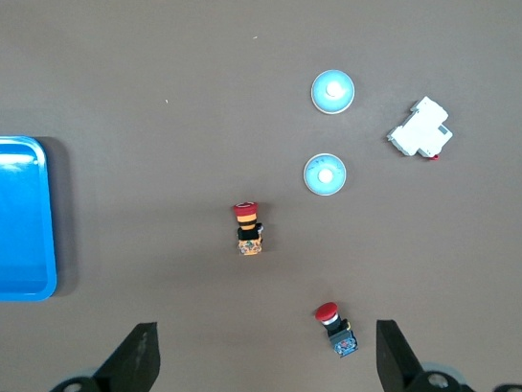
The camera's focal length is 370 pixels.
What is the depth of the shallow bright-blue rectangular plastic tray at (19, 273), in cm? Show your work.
True span ≈ 26.1 cm
Edge pixels: (19, 136), (19, 300)
Span in the image = 300 − 136 = 164 px
Distance = focal length × true span ÷ span in the image = 370 × 26.1 ÷ 164 = 58.9 cm
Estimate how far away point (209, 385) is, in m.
0.623
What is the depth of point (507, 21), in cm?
53.2
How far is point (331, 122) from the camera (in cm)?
56.3
